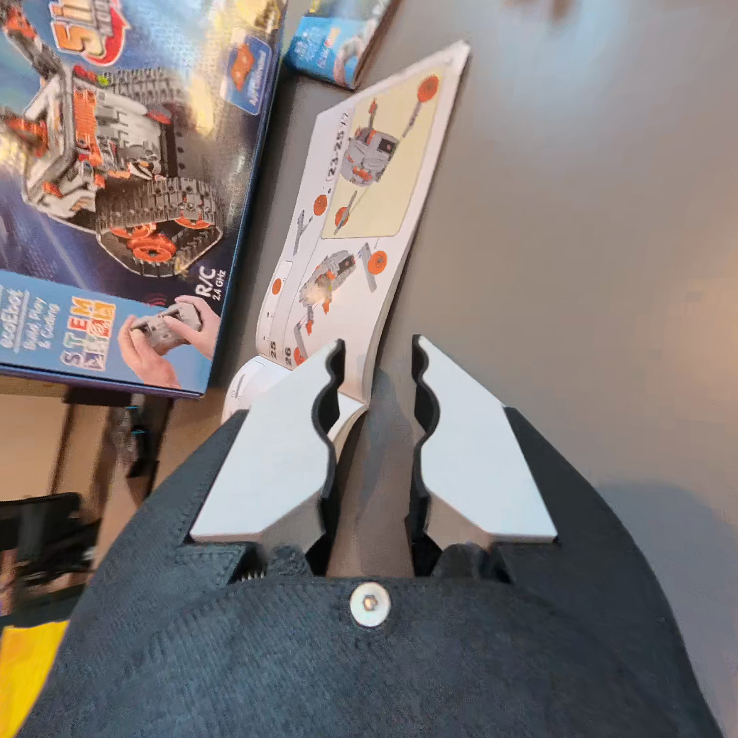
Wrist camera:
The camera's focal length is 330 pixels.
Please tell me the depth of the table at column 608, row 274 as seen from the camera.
Around 10.8cm.
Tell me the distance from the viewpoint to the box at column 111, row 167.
Roughly 23.4cm.
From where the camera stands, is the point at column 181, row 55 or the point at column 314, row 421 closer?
The point at column 314, row 421, I think.
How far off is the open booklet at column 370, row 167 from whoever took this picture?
About 20.0cm from the camera.
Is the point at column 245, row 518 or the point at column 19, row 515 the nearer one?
The point at column 245, row 518, it seems.
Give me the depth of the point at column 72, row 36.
22.0cm.
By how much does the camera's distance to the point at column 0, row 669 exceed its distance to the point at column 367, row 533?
The gap is 8.2cm.
